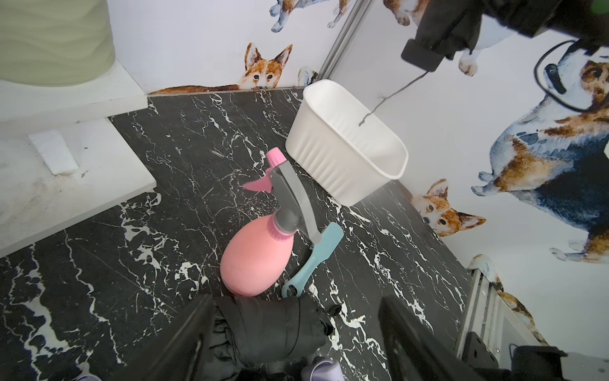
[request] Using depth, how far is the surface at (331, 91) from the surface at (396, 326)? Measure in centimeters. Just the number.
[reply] 47.8
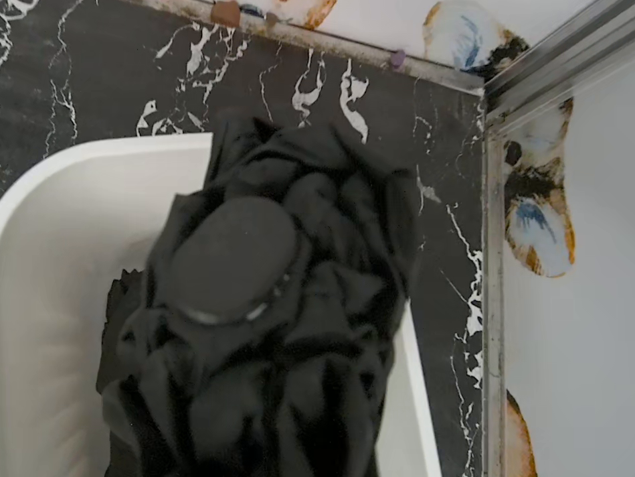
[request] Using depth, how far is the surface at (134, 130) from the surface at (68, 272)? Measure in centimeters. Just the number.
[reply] 13.9
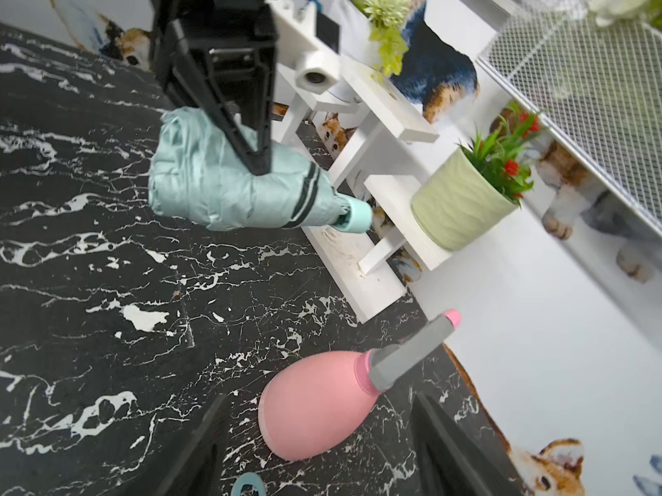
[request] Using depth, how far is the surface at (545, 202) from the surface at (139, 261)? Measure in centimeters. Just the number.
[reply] 58.9
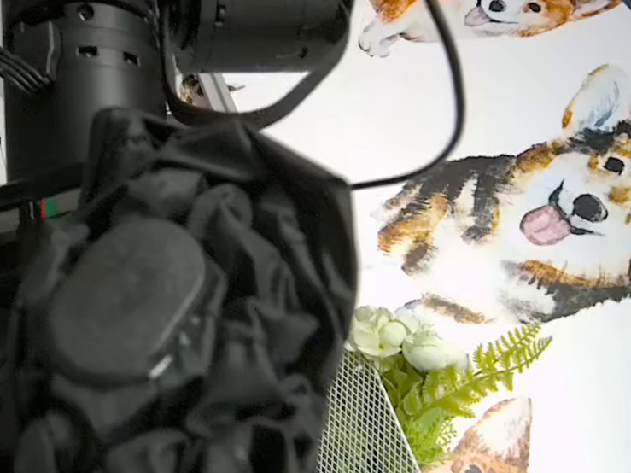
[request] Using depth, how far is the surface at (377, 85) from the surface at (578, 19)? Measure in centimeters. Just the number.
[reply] 26.9
